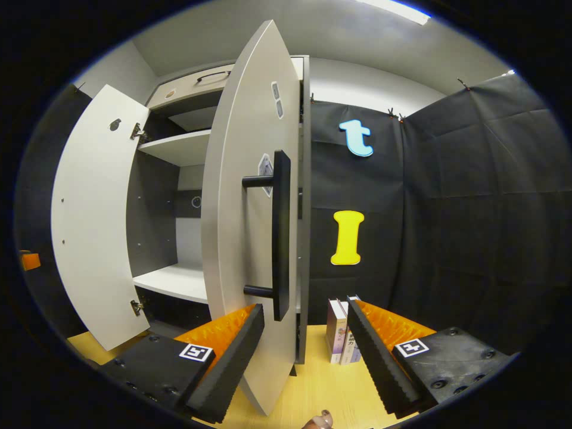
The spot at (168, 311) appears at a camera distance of 57 centimeters.
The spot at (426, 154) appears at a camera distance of 84 centimeters.
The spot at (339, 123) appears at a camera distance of 104 centimeters.
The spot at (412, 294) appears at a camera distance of 88 centimeters.
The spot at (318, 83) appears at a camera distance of 112 centimeters.
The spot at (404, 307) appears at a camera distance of 91 centimeters.
